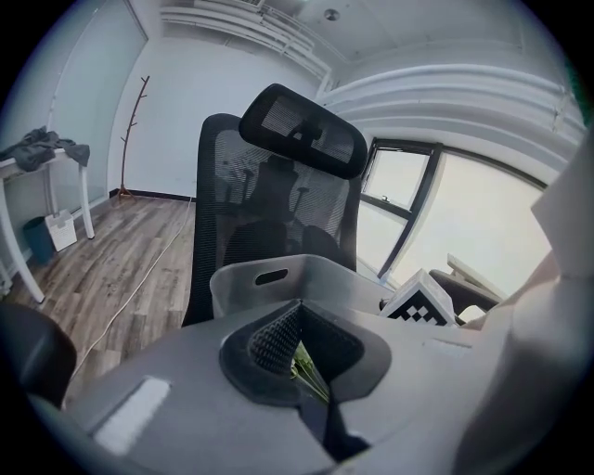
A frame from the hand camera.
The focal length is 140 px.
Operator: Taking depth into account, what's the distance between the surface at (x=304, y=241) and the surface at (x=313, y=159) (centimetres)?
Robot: About 22.6 cm, straight-line.
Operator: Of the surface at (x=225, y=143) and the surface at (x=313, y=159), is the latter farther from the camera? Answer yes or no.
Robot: yes
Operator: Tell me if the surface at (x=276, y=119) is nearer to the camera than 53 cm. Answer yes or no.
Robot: yes
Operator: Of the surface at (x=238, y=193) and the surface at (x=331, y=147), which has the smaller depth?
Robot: The surface at (x=238, y=193) is nearer.
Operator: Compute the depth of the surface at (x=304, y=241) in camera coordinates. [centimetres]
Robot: Looks like 35.5 cm.
